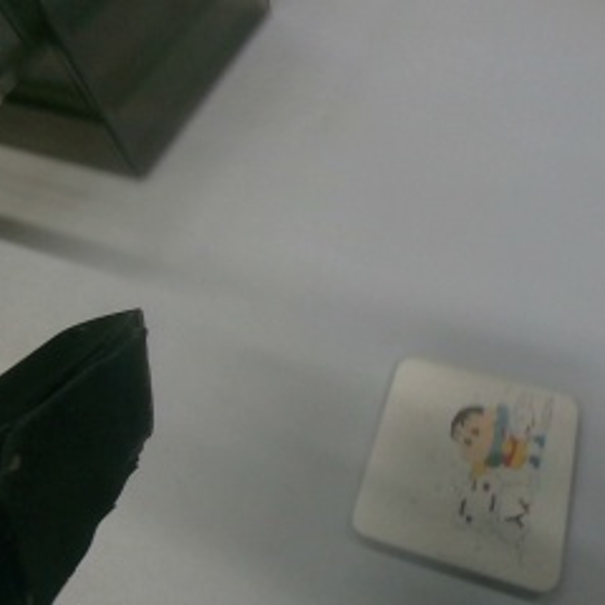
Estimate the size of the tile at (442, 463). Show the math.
Actual size ≈ 5.8 cm
Opposite edges: (374, 444), (568, 500)
Size in pixels = sqrt((568 - 374)^2 + (500 - 444)^2) = 202 px
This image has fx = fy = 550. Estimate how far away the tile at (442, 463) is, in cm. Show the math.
Depth = focal length * actual size / size in pixels = 550 * 5.8 / 202 = 15.8 cm
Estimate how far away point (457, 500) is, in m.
0.16
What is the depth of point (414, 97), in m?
0.26
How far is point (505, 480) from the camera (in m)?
0.16
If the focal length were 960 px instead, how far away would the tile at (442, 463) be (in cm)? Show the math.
Depth = focal length * actual size / size in pixels = 960 * 5.8 / 202 = 27.6 cm
